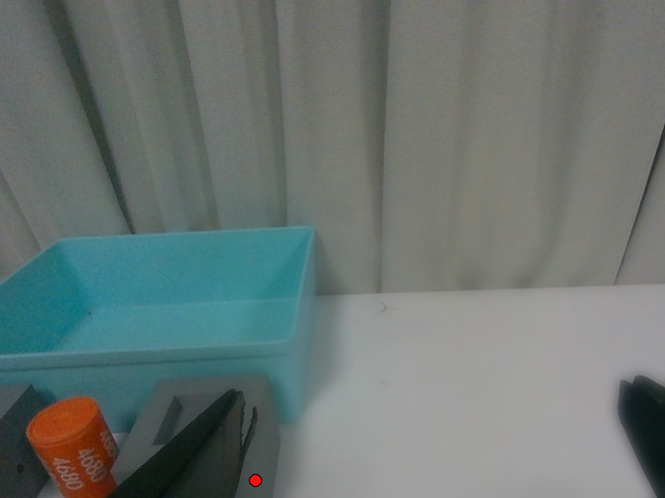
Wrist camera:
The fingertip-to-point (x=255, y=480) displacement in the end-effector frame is 9.4 cm left, 21.2 cm down and 14.0 cm forward.
